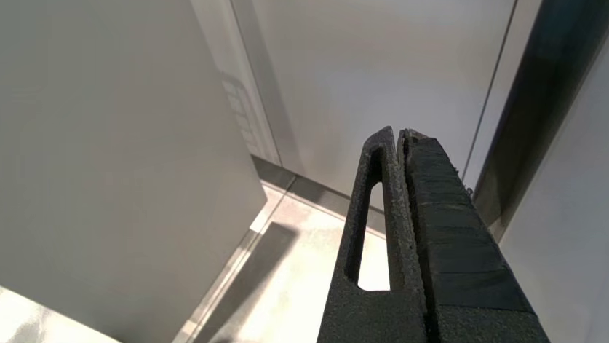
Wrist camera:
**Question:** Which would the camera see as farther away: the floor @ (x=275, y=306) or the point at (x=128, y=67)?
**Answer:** The floor @ (x=275, y=306) is farther.

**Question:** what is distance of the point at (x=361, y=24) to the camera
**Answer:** 0.445m from the camera.

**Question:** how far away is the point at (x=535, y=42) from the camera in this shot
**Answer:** Looks like 0.369m.

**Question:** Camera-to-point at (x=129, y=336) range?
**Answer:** The depth is 0.607m.

